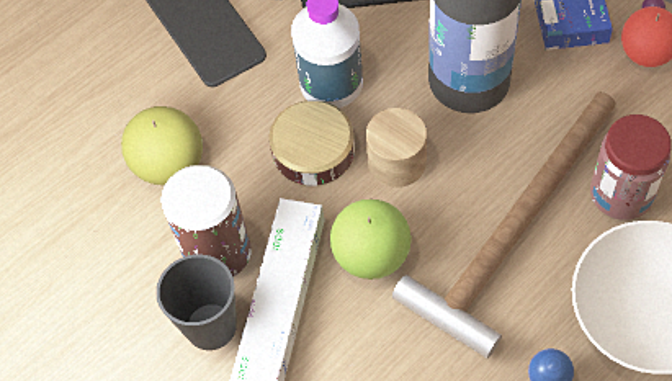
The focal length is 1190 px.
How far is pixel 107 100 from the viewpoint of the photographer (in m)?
1.28

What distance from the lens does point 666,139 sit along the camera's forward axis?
1.10 metres

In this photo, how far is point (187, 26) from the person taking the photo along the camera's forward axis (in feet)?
4.30

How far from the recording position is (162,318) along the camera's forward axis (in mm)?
1161

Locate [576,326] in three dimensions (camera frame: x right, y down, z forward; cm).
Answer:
(23.2, 13.1, 113.0)

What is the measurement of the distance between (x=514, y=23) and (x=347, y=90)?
19.6 centimetres

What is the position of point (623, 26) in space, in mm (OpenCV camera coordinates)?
(306, -175, 1251)

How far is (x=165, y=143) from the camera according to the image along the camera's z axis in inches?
46.17

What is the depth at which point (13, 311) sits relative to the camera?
3.850ft

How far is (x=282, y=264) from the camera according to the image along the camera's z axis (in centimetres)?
114.2

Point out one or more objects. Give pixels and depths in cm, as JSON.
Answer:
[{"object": "bowl", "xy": [654, 296], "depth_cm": 113.5}, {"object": "can", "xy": [206, 216], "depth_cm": 107.2}]

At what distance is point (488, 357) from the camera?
111.2 centimetres
